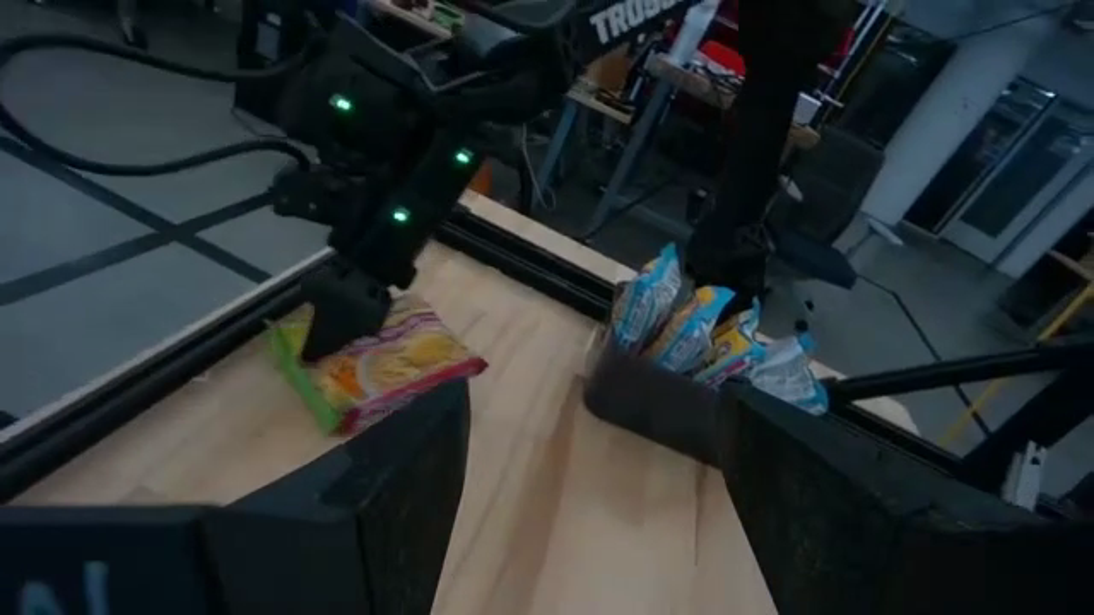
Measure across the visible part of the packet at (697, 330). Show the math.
Physical size ≈ 4.1 cm
Edges: (676, 314), (711, 341)
Size in pixels = √((711 - 676)² + (341 - 314)²) = 44 px
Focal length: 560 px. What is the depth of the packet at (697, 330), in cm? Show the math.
Depth = focal length × physical size / size in pixels = 560 × 4.1 / 44 = 52.2 cm
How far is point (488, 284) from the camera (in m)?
0.641
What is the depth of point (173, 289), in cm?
162.4
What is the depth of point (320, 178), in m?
0.364
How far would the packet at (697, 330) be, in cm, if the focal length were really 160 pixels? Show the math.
Depth = focal length × physical size / size in pixels = 160 × 4.1 / 44 = 14.9 cm
